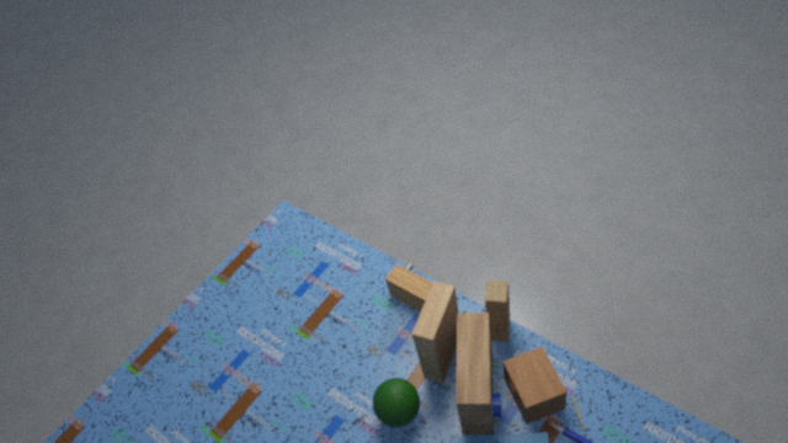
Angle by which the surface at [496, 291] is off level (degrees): 0°
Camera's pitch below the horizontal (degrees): 51°
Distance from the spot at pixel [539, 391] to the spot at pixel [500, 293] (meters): 0.13 meters
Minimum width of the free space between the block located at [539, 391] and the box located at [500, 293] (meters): 0.05 meters
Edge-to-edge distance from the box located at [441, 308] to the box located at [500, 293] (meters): 0.04 meters
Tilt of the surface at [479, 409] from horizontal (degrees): 88°
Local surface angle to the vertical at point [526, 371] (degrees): 90°
